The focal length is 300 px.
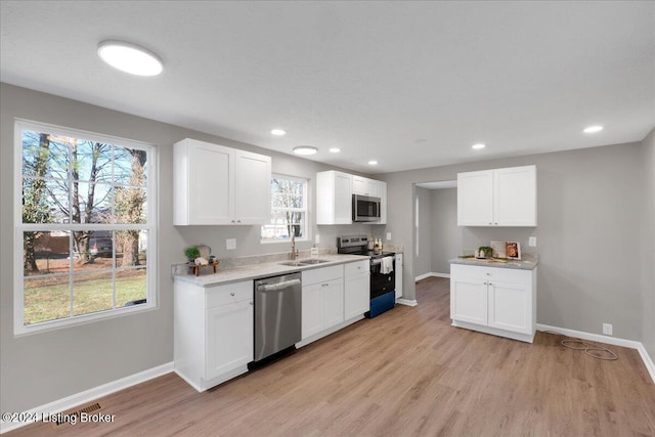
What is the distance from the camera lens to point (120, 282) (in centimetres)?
266

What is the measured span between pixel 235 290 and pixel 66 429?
1.44 meters

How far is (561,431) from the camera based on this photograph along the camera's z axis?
81.2 inches

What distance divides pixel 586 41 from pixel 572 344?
3.49 metres

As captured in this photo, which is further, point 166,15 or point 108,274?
point 108,274

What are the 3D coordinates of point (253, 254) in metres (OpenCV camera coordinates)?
(-0.91, 0.44, 3.65)

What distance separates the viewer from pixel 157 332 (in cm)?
281

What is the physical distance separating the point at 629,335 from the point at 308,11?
4768 millimetres

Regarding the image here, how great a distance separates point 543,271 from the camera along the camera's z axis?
3986mm

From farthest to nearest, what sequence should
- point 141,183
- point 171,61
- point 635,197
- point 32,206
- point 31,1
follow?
point 635,197 > point 141,183 > point 32,206 > point 171,61 > point 31,1

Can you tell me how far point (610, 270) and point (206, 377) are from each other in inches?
182

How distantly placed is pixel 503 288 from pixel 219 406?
11.1ft

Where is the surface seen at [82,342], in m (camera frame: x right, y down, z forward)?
(-1.97, 0.99, 2.39)

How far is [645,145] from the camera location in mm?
3225

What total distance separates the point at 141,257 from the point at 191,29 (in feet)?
7.06

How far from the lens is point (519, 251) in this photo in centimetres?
407

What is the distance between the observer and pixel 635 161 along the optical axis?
11.4 ft

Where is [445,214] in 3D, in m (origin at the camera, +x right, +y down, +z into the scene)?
(2.94, -0.10, 7.40)

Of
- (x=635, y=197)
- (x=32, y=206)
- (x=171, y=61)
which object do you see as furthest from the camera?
(x=635, y=197)

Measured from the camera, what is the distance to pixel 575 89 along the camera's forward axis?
210 centimetres

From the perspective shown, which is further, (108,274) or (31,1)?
(108,274)

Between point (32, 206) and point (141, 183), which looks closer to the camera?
point (32, 206)

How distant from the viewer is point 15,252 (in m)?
2.12
